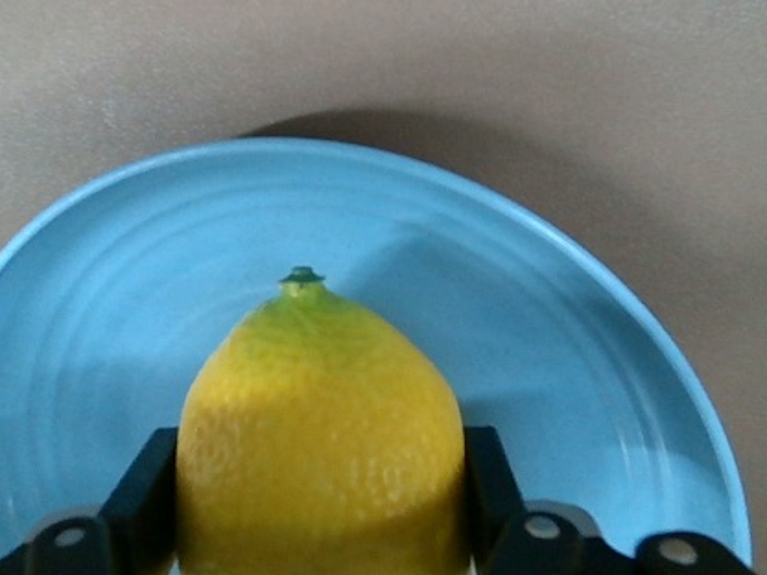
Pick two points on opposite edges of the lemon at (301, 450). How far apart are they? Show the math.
Real size ~ 5.5 cm
Edges: (177, 450), (463, 450)
Apparent size = 463 - 177 = 286 px
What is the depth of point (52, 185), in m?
0.19
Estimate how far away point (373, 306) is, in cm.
17.2
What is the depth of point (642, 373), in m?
0.16
